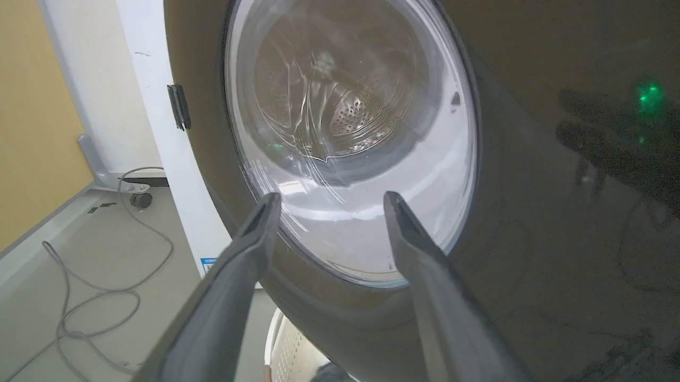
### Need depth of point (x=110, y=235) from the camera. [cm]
80.4

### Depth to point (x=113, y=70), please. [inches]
31.1

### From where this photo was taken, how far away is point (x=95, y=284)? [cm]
64.9

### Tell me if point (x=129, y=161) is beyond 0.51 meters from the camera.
yes

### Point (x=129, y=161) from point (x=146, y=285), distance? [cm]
54.8

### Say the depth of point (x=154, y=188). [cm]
100.3

